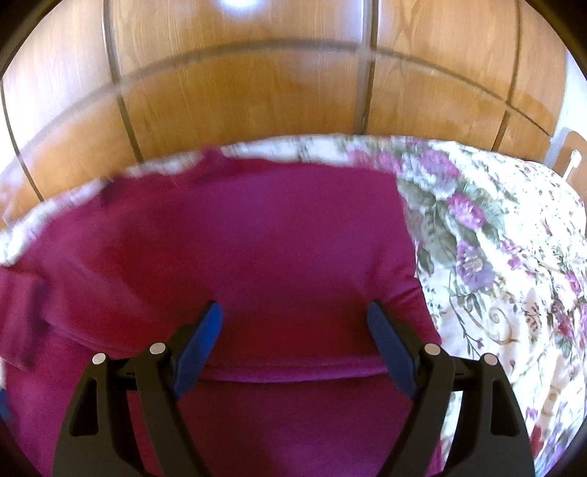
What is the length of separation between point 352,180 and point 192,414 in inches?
7.48

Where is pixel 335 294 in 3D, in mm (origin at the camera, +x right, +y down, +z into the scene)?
(24, 27, 124)

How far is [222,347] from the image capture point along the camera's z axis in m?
0.106

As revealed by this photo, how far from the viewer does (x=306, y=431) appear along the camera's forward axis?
0.084 meters

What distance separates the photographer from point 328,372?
98 millimetres

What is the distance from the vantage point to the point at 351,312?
0.387 ft

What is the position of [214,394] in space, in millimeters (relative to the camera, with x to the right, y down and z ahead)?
(-40, 76, 93)

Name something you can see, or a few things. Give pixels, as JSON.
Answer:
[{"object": "floral bedspread", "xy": [495, 257]}]

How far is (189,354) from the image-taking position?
7.1 centimetres

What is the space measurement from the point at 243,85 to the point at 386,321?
33.7 centimetres

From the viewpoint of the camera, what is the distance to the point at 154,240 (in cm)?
13.7

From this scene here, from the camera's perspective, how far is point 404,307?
120 mm

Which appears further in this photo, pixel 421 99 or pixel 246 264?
pixel 421 99

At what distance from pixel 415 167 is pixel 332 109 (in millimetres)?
162

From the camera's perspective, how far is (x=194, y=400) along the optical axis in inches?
3.54

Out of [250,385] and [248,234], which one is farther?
[248,234]

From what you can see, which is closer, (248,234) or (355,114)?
(248,234)

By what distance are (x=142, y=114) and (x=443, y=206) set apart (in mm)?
440
